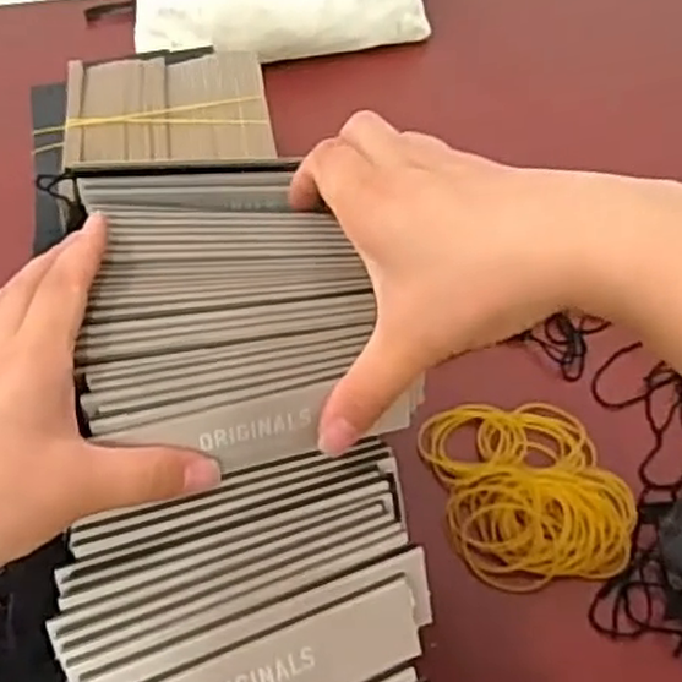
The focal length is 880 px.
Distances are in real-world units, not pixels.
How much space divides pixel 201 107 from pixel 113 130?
0.159 ft

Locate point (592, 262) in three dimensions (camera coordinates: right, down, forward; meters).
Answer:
(0.071, -0.023, 0.267)

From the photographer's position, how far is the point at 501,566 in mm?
441

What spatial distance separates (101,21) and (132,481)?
0.651 meters

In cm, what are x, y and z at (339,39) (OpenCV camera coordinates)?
(-0.5, -25.8, 75.8)

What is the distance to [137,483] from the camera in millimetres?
298

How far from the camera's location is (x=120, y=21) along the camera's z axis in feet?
2.673

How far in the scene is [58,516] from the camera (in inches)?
10.97

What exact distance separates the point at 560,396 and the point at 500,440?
0.059m

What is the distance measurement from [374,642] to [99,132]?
284 millimetres

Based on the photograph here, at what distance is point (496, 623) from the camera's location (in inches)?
16.69

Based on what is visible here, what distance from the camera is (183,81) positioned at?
1.568 ft

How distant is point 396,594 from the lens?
0.315 metres

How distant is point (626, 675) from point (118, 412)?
0.847 feet

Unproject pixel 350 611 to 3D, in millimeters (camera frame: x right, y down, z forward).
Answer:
(2, 95, 309)

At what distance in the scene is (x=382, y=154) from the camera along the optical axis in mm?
337

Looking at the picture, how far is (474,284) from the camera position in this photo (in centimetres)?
28.6
